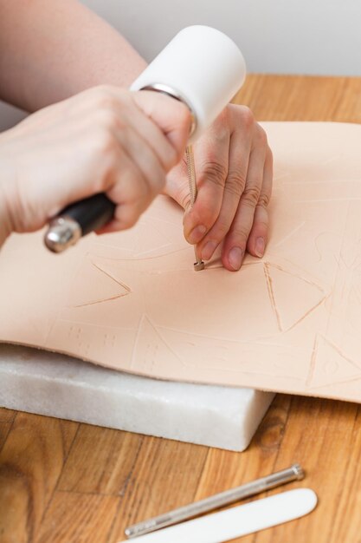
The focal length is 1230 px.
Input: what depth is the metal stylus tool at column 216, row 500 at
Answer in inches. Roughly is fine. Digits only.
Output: 27
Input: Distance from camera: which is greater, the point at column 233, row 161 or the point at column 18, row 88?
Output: point at column 18, row 88
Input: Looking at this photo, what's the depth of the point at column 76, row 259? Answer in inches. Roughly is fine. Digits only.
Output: 32
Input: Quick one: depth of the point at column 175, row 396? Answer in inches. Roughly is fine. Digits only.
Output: 29
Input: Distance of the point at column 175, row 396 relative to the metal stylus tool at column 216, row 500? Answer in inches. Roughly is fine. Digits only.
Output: 3
